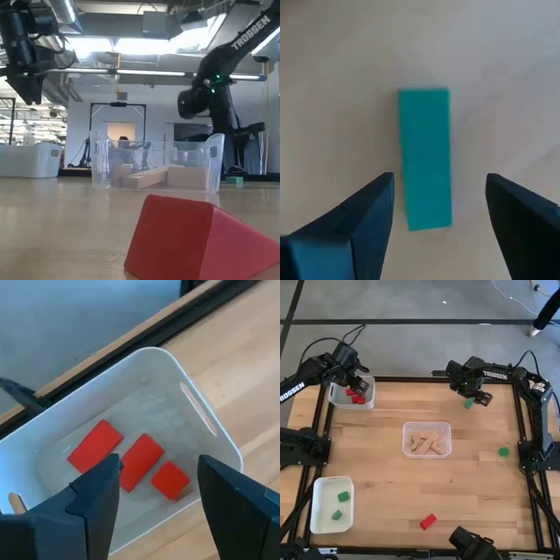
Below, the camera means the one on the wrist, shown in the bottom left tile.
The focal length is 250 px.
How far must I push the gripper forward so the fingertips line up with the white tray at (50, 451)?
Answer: roughly 16.5 cm
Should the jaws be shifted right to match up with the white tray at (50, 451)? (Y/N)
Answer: N
